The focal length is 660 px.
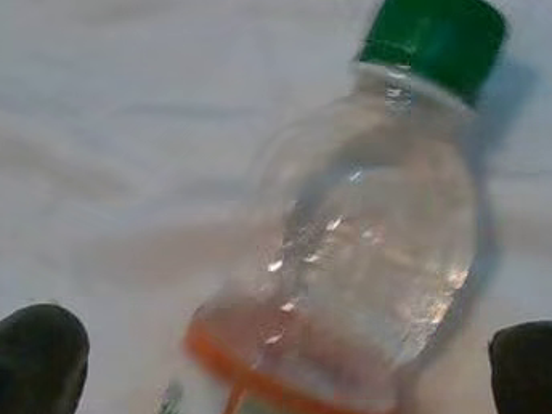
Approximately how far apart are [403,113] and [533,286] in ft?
0.16

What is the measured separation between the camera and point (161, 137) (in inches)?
9.56

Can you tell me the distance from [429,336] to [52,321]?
0.09 meters

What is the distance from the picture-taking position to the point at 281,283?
158mm

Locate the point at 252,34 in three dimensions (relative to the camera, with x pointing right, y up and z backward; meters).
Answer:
(-0.008, 0.057, -0.224)

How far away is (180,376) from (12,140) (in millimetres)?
200

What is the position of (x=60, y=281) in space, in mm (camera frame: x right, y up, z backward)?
(-90, -31, -266)

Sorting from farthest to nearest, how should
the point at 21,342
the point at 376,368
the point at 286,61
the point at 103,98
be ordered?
the point at 103,98
the point at 286,61
the point at 376,368
the point at 21,342

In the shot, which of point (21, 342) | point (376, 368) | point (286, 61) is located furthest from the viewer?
point (286, 61)

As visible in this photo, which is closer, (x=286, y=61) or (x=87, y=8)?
(x=286, y=61)

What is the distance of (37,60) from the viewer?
31.0 centimetres

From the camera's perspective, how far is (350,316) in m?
0.15

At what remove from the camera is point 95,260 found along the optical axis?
0.832ft

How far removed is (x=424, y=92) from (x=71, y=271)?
6.81 inches

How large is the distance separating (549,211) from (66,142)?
7.90 inches

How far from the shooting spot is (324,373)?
0.477ft

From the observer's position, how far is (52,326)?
9.2 centimetres

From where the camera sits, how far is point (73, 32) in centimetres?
29.5

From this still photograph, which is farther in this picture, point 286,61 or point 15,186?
point 15,186

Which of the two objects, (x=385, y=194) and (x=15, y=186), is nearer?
(x=385, y=194)

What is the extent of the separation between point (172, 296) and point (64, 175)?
0.292 ft

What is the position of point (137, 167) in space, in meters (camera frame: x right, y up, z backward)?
(-0.053, 0.015, -0.248)

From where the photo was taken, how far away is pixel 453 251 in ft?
0.50
